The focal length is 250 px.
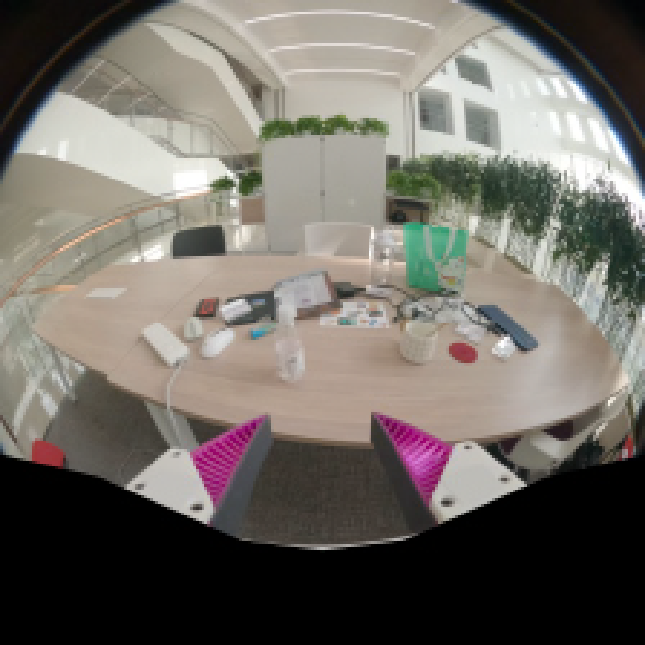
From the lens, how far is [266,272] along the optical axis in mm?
1077

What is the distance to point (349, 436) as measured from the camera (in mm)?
420

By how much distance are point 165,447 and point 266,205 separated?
9.136 ft

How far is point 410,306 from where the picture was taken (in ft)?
2.632

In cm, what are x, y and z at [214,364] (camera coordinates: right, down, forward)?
(-27.1, 10.7, 57.7)

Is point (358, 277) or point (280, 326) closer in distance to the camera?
point (280, 326)

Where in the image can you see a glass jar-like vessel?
[421, 338]

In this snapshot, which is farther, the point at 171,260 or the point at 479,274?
the point at 171,260

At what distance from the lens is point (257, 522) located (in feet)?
2.799

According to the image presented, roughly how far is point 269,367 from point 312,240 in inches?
35.01

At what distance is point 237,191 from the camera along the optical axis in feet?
9.295

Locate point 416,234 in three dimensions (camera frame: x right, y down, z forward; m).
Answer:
(0.329, -0.310, 0.823)

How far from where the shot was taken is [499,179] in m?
2.220

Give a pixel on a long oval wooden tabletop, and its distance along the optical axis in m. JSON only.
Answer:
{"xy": [116, 375], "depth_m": 0.502}

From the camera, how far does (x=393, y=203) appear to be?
2797 millimetres

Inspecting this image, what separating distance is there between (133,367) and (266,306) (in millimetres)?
462

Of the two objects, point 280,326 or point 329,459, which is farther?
point 329,459

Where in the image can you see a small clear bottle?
(292, 352)

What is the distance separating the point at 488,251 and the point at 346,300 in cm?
265.8

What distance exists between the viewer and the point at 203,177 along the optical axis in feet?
12.584

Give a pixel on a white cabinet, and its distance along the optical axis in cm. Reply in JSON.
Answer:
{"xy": [323, 179], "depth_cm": 262.6}
